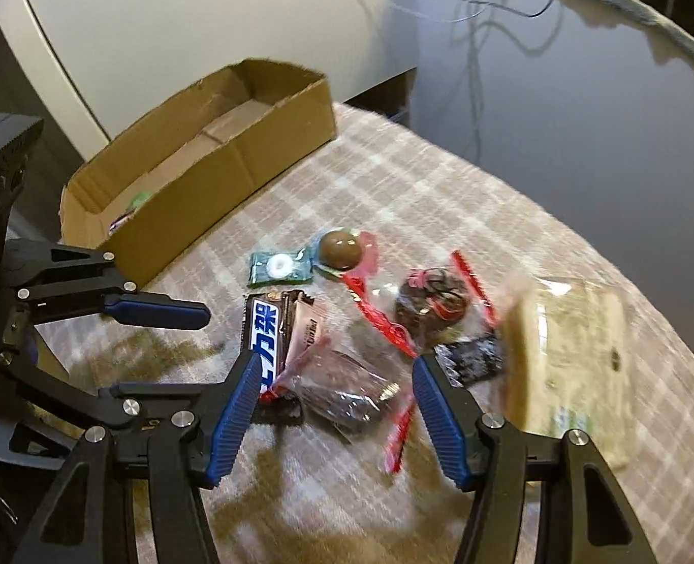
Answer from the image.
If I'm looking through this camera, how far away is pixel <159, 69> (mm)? ~274 millimetres
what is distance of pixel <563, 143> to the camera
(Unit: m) ~0.454 metres
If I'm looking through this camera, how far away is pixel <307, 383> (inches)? ~5.4 inches
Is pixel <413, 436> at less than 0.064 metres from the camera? no
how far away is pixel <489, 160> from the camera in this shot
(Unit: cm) ~64.3 centimetres
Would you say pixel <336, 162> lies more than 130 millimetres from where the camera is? yes
